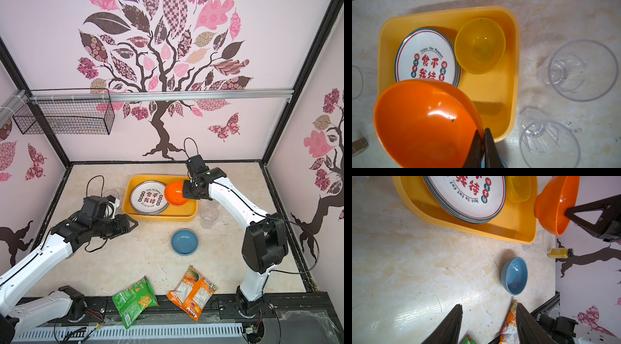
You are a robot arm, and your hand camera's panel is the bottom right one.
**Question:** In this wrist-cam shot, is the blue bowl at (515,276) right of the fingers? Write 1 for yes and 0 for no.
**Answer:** 1

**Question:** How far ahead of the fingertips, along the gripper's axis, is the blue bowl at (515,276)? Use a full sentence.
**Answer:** Ignoring sideways offset, the blue bowl at (515,276) is ahead of the fingertips along the tool axis by 22.0cm.

